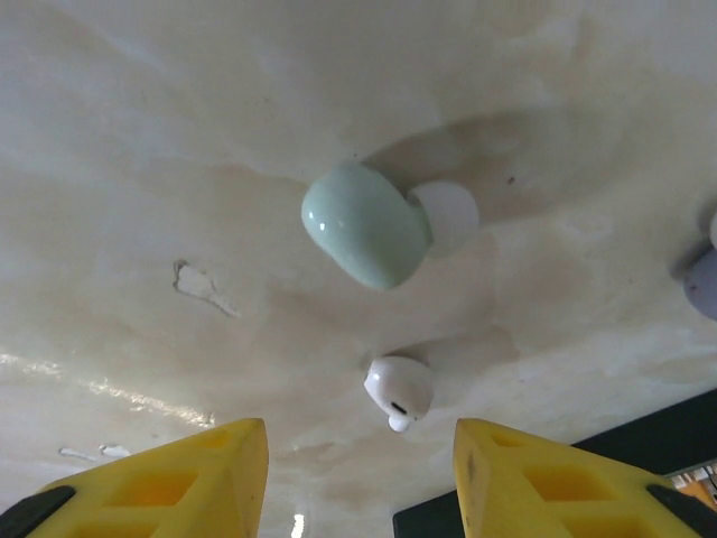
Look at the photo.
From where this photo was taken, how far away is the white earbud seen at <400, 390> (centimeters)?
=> 10.1 cm
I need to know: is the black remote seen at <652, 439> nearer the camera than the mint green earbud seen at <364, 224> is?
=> no
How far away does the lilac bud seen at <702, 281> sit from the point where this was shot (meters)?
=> 0.088 m
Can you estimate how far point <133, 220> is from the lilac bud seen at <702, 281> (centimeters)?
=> 10.8 cm
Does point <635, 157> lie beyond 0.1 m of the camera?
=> no
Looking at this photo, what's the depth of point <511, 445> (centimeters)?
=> 7.7 cm
